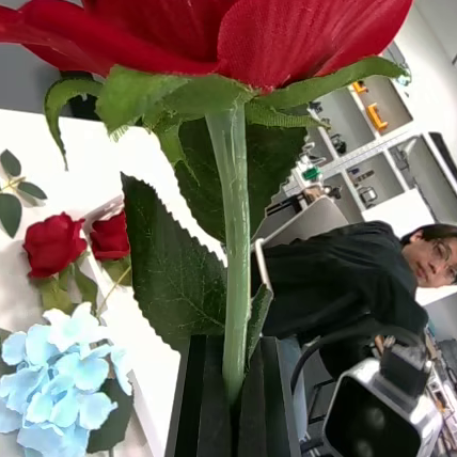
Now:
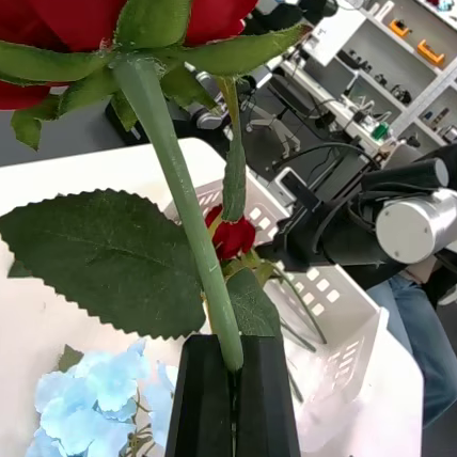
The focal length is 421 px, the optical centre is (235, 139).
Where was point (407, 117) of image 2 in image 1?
[336, 166]
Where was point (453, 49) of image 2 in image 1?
[396, 120]
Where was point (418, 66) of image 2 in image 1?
[361, 124]
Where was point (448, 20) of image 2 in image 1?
[402, 94]
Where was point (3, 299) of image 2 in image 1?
out of view
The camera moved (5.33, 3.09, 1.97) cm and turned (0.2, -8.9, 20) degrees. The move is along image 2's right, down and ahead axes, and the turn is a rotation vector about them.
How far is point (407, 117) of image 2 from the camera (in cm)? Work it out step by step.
Same point in image 1: (336, 166)
Lens distortion: small
Without the rotation = (336, 166) rotated by (-0.2, 8.9, -20) degrees = (411, 119)
Parallax in x = 411 − 407 = 4 px, too small to triangulate
Depth ≈ 531.5 cm
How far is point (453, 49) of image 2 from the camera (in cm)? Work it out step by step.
Same point in image 1: (396, 120)
Lens distortion: small
Without the rotation = (396, 120) rotated by (-0.2, 8.9, -20) degrees = (457, 50)
Parallax in x = 457 − 453 = 4 px, too small to triangulate
Depth ≈ 510.8 cm
